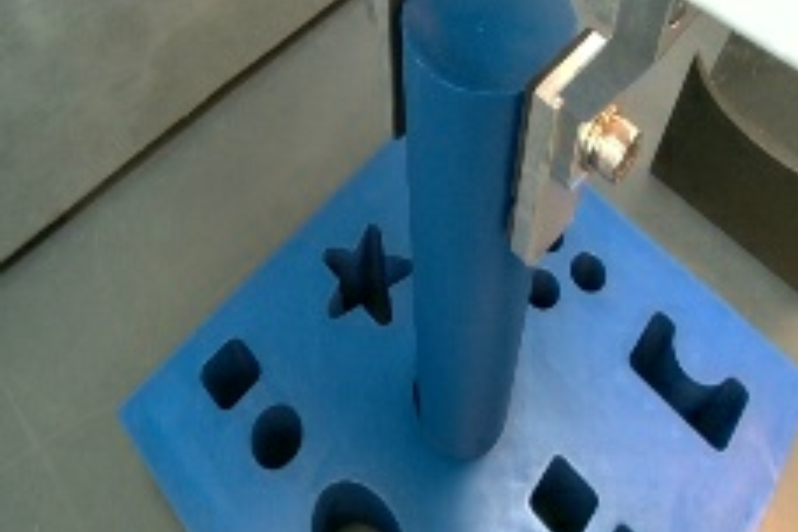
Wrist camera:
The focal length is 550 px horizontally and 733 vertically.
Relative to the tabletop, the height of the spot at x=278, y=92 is 0.0 cm.
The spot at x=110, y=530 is 0.0 cm above the tabletop.
